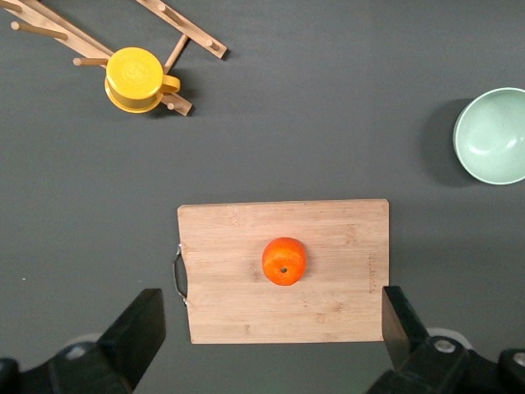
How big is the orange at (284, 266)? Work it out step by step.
Real span ≈ 7.1 cm
Opposite edges: (284, 237), (284, 285)
Span in pixels = 285 − 237 = 48 px
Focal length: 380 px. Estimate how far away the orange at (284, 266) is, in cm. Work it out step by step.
Depth = focal length × real span / span in pixels = 380 × 7.1 / 48 = 56.2 cm
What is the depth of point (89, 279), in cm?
62.5
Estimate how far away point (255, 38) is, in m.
0.55
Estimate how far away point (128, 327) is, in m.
0.12
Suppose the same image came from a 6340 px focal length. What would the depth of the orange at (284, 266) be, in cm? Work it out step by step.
Depth = focal length × real span / span in pixels = 6340 × 7.1 / 48 = 937.8 cm
